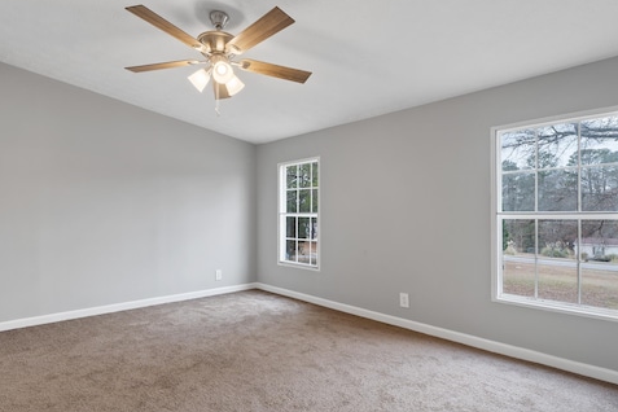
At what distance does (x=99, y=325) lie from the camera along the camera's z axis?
3677 millimetres

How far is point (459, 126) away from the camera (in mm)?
3594

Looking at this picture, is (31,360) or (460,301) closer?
(31,360)

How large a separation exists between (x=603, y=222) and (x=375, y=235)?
1.98 m

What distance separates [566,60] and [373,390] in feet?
9.14

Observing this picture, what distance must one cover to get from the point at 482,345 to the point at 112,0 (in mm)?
4095

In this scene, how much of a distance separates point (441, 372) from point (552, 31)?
2.49 metres

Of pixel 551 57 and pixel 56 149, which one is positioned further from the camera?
pixel 56 149

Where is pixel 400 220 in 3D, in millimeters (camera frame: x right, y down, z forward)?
(970, 167, 4015)

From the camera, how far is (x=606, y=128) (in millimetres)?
2924

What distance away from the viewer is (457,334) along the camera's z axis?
354cm

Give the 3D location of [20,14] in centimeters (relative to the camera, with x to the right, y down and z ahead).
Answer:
(-231, -152, 274)

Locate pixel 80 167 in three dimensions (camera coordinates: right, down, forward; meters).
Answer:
(-2.67, -0.44, 4.02)

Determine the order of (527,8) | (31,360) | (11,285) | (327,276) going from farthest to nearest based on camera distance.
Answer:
1. (327,276)
2. (11,285)
3. (31,360)
4. (527,8)

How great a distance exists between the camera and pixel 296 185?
533cm

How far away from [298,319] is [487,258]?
2.05 m

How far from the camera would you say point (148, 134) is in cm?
460

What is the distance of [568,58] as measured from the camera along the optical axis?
9.44 ft

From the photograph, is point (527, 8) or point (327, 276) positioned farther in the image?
point (327, 276)

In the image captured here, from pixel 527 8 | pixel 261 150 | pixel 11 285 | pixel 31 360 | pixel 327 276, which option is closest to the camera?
pixel 527 8

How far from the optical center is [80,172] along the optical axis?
4.02 meters

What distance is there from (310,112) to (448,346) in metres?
2.84

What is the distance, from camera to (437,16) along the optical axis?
2.45 meters
